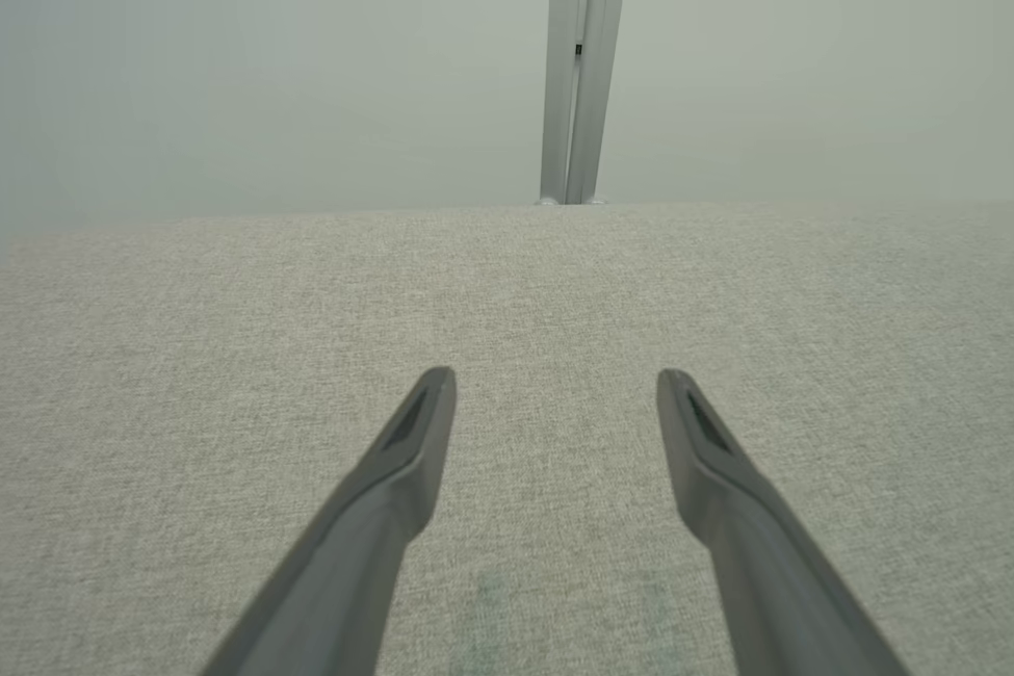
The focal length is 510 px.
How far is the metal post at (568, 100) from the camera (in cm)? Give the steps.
Physical size ≈ 7.7 cm
Edges: (544, 99), (608, 103)
Size in pixels = √((608 - 544)² + (103 - 99)²) = 64 px
Distance from the camera = focal length × physical size / size in pixels = 510 × 7.7 / 64 = 61.4 cm
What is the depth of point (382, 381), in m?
0.20
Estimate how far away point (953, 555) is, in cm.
16.3
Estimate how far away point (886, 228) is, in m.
0.36
